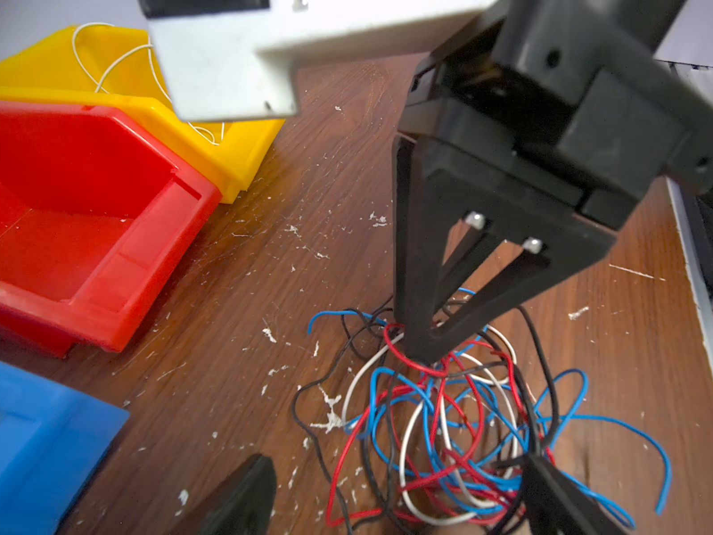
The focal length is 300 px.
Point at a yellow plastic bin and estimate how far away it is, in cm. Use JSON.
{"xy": [43, 76], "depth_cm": 23.8}
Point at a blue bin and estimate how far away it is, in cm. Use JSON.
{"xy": [41, 431], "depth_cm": 10.4}
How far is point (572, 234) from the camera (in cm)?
8.5
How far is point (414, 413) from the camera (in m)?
0.157
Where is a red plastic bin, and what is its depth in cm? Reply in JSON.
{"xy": [88, 208], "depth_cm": 23.8}
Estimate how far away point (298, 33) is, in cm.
6.7
